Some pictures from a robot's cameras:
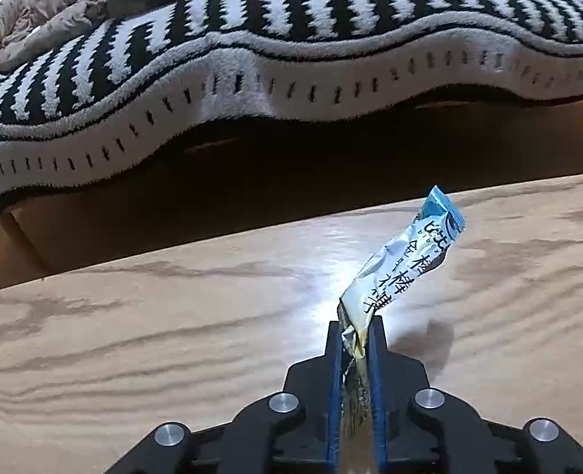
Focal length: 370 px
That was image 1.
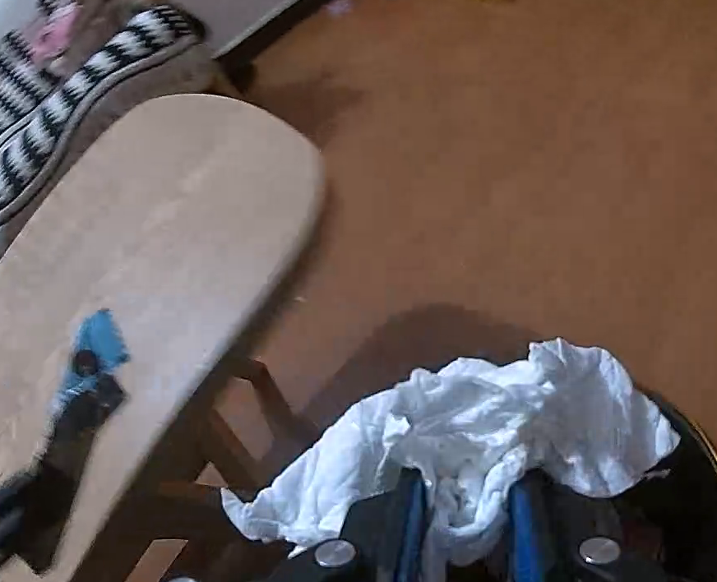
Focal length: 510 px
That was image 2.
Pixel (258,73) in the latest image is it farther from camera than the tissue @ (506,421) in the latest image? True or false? True.
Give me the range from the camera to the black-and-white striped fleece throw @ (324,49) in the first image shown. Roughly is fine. 46 cm.
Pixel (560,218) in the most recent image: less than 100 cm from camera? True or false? True.
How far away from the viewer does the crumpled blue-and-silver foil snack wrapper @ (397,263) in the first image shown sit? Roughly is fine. 12 cm.
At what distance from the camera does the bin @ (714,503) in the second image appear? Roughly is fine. 23 cm.
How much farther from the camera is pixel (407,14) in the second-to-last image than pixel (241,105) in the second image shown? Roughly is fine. 8 cm.
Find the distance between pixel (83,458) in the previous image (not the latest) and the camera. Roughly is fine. 13 cm.
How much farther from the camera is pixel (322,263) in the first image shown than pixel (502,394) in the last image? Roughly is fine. 9 cm.
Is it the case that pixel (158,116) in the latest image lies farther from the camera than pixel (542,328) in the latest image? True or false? False.
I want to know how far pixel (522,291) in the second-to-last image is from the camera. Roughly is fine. 16 cm.
